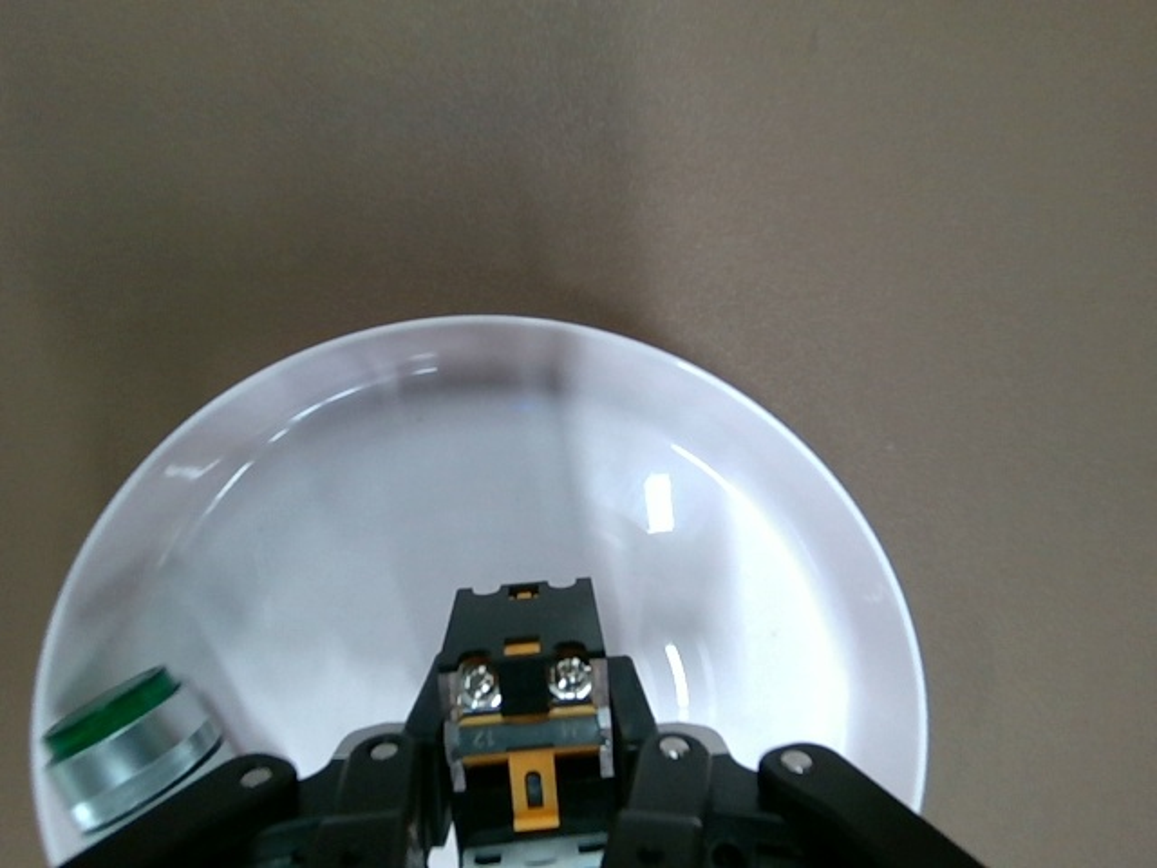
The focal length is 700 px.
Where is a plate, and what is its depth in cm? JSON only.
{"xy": [282, 556], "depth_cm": 14.8}
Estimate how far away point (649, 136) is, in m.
0.15
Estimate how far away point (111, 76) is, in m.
0.14
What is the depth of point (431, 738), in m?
0.12
